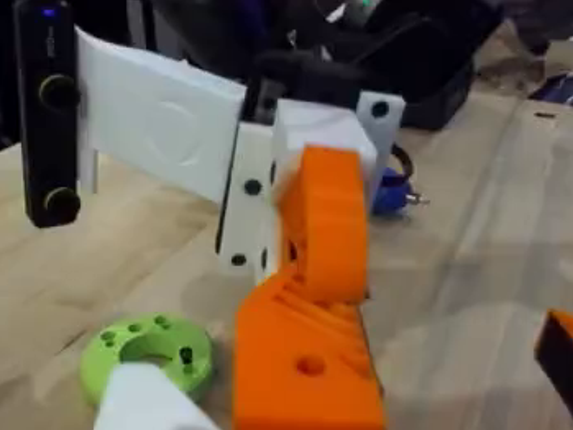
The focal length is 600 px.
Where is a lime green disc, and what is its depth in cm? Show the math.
Location: (160, 340)
Edges: (80, 360), (210, 356)
Span in the image = √((210 - 80)² + (360 - 356)²) = 130 px
Real span ≈ 8.6 cm
Distance = focal length · real span / span in the image = 600 · 8.6 / 130 = 39.7 cm
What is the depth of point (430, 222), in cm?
58.4
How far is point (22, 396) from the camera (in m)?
0.397
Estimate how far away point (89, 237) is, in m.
0.563
